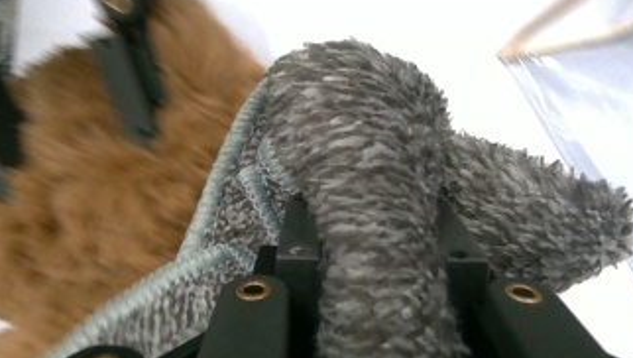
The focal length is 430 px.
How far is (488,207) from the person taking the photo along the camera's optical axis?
9.7 cm

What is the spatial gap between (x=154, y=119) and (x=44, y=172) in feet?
0.117

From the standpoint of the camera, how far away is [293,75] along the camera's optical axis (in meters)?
0.094

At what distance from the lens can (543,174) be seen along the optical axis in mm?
96

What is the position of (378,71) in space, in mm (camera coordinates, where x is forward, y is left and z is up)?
(92, -13, 23)

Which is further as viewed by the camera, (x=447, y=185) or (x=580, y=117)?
(x=580, y=117)

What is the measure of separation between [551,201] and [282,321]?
0.220 ft

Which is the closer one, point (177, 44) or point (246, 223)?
point (246, 223)

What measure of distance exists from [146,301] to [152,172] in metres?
0.048

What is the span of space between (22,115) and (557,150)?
0.264 metres

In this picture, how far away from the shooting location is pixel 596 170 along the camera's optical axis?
0.247 meters

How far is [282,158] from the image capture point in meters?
0.092

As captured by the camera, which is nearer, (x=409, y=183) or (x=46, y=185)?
(x=409, y=183)

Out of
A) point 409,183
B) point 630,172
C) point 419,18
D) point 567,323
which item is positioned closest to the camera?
point 567,323

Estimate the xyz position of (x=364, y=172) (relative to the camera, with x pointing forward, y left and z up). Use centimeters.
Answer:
(8.0, -0.9, 0.1)

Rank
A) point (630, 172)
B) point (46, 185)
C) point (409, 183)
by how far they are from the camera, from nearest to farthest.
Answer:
point (409, 183), point (46, 185), point (630, 172)

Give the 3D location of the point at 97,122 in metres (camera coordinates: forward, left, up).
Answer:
(0.130, 0.066, 0.017)

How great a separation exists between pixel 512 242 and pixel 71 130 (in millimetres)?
125

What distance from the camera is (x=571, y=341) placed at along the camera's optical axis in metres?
0.058

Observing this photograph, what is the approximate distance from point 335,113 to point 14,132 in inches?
4.16

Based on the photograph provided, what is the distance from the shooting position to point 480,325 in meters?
0.068

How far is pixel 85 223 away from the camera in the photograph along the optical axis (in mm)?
122

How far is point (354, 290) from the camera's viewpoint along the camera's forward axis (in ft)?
0.225
